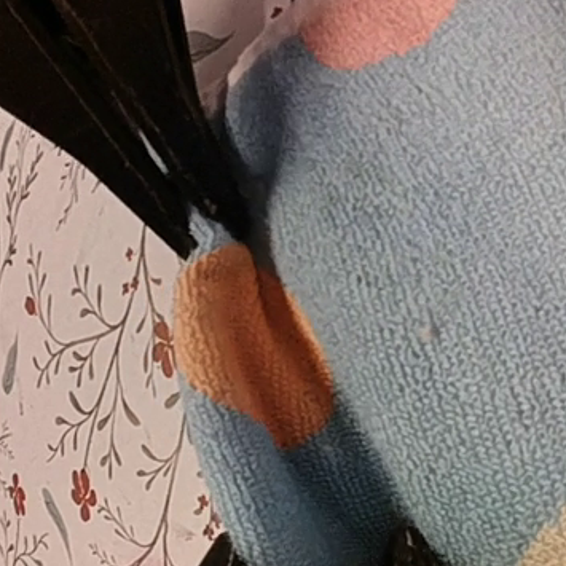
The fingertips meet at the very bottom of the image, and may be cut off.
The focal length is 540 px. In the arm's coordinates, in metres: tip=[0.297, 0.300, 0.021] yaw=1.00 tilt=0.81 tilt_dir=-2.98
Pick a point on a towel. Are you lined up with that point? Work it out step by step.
Towel: pixel (510, 324)
Where the gripper would land, going straight down: (317, 551)
Offset right in the image ≈ 0.036 m
Offset up in the image ≈ 0.041 m
Image right, in the arm's axes = (cos(yaw), sin(yaw)) = (cos(1.00), sin(1.00)) = (0.540, 0.841)
Image up, in the arm's axes = (-sin(yaw), cos(yaw)) = (-0.841, 0.540)
Move = offset right × image right + offset up × image up = 0.036 × (0.540, 0.841) + 0.041 × (-0.841, 0.540) = (-0.015, 0.052) m
New position = tip + move = (0.297, 0.300) + (-0.015, 0.052) = (0.282, 0.352) m
Length of the move = √((-0.015)² + 0.052²) = 0.054 m
Lined up (within 0.02 m)? 0.054 ≥ 0.02, so no
